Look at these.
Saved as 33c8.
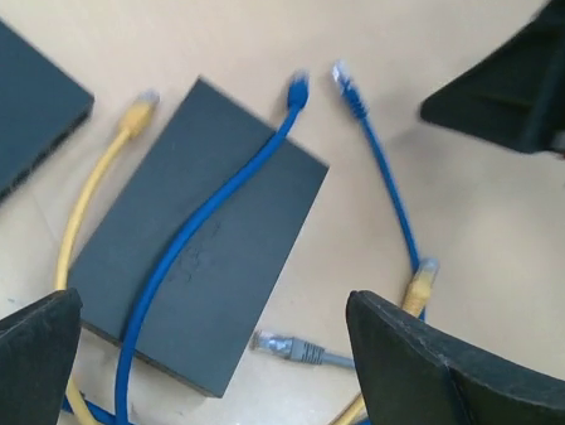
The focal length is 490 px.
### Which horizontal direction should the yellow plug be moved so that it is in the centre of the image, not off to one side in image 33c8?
right

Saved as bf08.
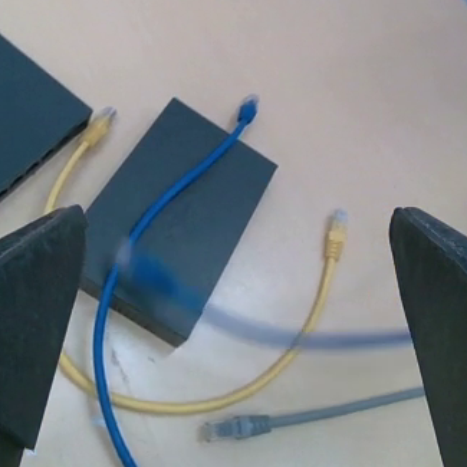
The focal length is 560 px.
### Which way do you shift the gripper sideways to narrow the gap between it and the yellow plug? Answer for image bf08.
right

